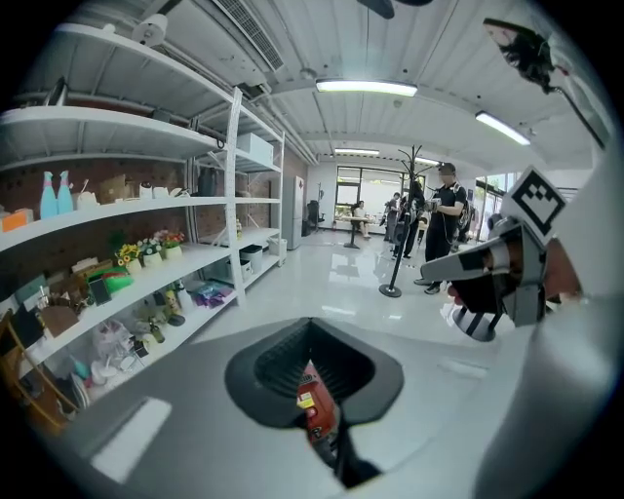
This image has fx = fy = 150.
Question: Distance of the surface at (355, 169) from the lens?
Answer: The depth is 4.68 meters.

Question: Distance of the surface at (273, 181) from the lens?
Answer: The depth is 2.64 meters.

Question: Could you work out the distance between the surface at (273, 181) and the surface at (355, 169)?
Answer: Straight line: 3.42 meters.

